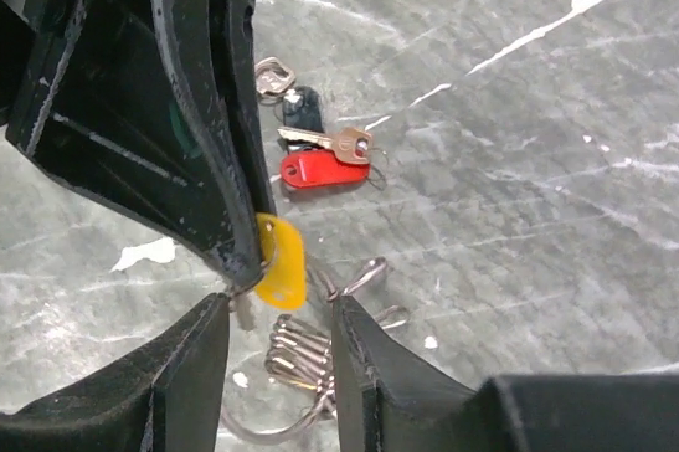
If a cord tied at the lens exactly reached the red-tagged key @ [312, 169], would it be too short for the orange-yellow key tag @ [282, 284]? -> No.
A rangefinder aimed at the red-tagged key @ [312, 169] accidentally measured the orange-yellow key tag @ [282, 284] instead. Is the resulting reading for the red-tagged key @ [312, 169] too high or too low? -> Too low.
